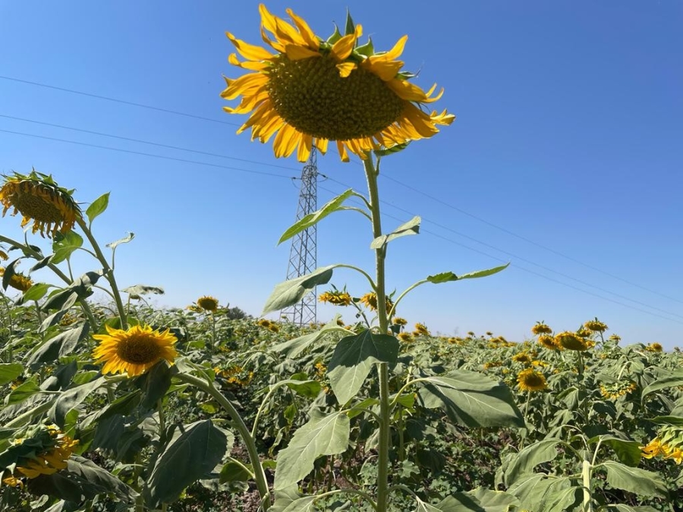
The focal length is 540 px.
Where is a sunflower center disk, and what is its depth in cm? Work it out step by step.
Pixel: (332, 98)
Edges: (268, 83), (398, 115)
Apparent size = √((398 − 268)² + (115 − 83)²) = 134 px
Physical size ≈ 14.8 cm
Depth = focal length × physical size / apparent size = 540 × 14.8 / 134 = 59.6 cm
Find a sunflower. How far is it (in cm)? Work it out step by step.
Pixel: (328, 92)
Edges: (230, 63), (451, 120)
Apparent size = √((451 − 230)² + (120 − 63)²) = 228 px
Physical size ≈ 25.3 cm
Depth = focal length × physical size / apparent size = 540 × 25.3 / 228 = 59.9 cm
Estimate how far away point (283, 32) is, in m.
0.57
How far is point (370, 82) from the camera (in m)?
0.58
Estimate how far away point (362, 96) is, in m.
0.58
